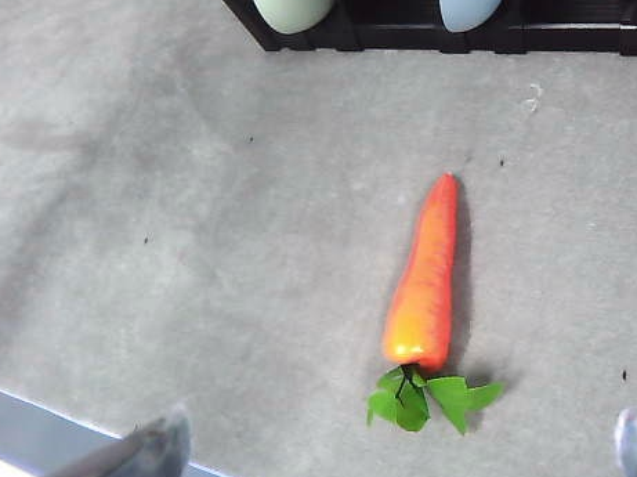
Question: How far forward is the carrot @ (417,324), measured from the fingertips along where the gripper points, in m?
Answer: 0.229 metres

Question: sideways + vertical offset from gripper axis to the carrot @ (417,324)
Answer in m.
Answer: right by 0.006 metres / down by 0.072 metres

